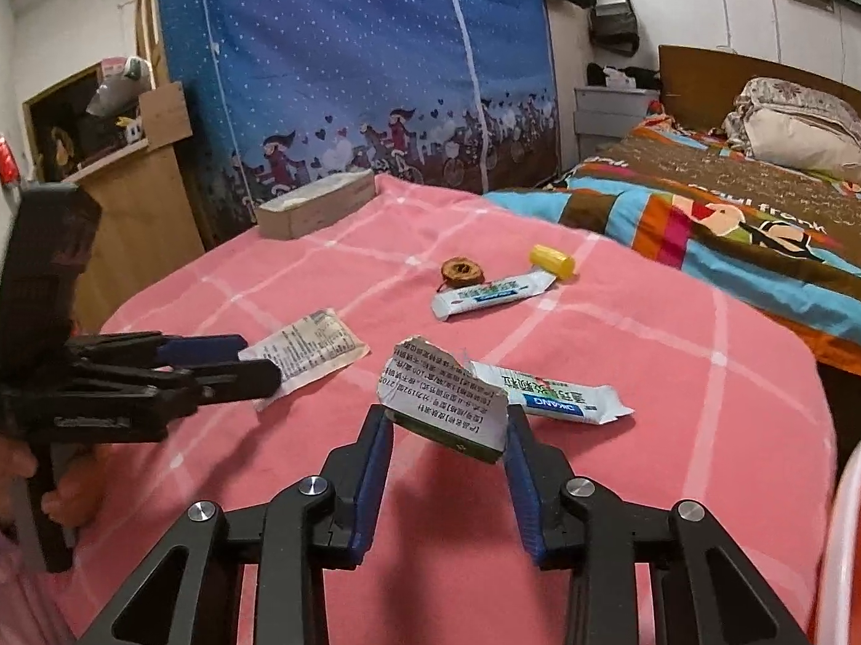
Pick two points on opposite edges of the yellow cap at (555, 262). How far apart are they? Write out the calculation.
Physical span ≈ 3.2 cm
Opposite edges: (530, 250), (575, 272)
Span in pixels = √((575 − 530)² + (272 − 250)²) = 50 px
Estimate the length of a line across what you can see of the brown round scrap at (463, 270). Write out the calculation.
Physical span ≈ 2.6 cm
Opposite edges: (441, 275), (481, 267)
Span in pixels = √((481 − 441)² + (275 − 267)²) = 41 px
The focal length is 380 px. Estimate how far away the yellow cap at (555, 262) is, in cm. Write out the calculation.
Depth = focal length × physical span / span in pixels = 380 × 3.2 / 50 = 24.3 cm
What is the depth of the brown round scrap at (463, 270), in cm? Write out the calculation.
Depth = focal length × physical span / span in pixels = 380 × 2.6 / 41 = 24.1 cm
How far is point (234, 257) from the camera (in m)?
0.356
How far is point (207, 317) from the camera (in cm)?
26.1
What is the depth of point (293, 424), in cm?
15.8
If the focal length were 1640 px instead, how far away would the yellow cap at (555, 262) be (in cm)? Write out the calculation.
Depth = focal length × physical span / span in pixels = 1640 × 3.2 / 50 = 105.0 cm
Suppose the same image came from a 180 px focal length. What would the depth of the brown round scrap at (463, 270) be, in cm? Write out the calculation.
Depth = focal length × physical span / span in pixels = 180 × 2.6 / 41 = 11.4 cm
